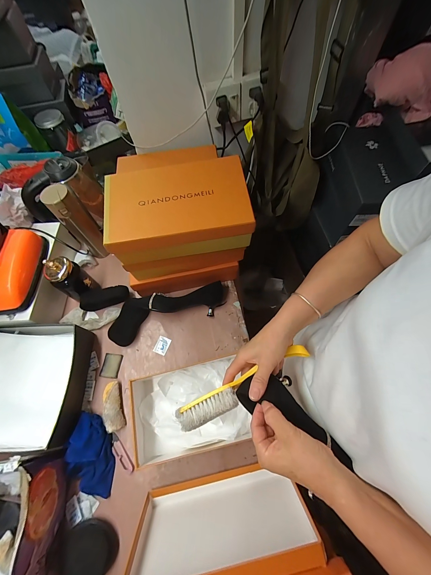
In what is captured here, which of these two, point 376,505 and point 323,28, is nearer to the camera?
point 376,505

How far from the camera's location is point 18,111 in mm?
735

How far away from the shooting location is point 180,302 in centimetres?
61.6

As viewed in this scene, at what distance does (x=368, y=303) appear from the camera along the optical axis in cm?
26.7

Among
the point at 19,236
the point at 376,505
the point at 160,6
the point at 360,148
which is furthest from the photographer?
the point at 360,148

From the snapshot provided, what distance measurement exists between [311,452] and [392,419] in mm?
107

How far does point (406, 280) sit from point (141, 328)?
593mm

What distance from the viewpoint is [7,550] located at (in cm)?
42.9

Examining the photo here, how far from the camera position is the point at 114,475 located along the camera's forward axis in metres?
0.512

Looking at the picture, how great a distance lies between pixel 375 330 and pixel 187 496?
0.522 m

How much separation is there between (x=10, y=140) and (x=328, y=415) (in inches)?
44.21

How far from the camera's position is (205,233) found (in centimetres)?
45.5

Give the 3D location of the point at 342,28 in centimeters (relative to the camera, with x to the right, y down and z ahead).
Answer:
(26.2, -53.6, 48.7)

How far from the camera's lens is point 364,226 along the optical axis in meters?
0.371

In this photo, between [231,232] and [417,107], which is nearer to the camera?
[231,232]

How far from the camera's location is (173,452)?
1.688 ft

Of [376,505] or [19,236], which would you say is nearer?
[376,505]

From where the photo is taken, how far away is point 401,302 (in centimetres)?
22.9

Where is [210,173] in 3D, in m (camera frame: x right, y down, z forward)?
(-0.011, -0.238, 0.491)

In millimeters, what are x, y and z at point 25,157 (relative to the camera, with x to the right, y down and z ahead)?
(-623, -428, 772)

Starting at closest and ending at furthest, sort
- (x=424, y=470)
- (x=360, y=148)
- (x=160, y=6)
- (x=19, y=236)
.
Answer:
1. (x=424, y=470)
2. (x=160, y=6)
3. (x=19, y=236)
4. (x=360, y=148)

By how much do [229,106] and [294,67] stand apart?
0.226 m

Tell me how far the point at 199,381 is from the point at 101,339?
307 mm
